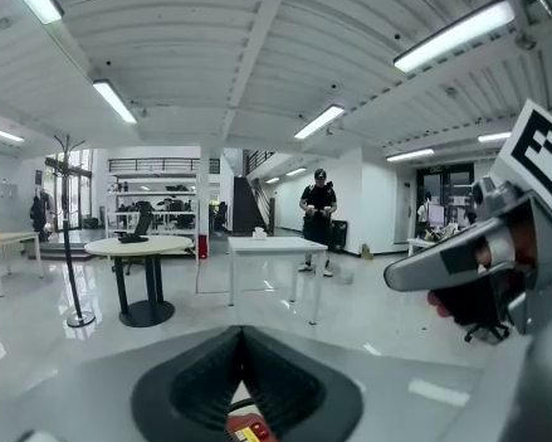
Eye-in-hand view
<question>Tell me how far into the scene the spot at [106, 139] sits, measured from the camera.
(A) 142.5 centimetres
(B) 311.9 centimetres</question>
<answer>B</answer>
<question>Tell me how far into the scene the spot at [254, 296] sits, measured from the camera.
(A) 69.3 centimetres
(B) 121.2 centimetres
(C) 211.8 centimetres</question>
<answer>C</answer>
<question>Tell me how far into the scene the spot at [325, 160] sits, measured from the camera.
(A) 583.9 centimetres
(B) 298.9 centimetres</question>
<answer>A</answer>
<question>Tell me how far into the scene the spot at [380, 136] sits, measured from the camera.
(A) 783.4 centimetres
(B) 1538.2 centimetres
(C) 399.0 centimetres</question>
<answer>C</answer>
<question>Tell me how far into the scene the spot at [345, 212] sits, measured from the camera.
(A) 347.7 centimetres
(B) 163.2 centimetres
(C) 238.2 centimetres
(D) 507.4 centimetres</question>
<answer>D</answer>
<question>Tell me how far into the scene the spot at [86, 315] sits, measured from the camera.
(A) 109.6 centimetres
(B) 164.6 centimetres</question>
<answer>A</answer>
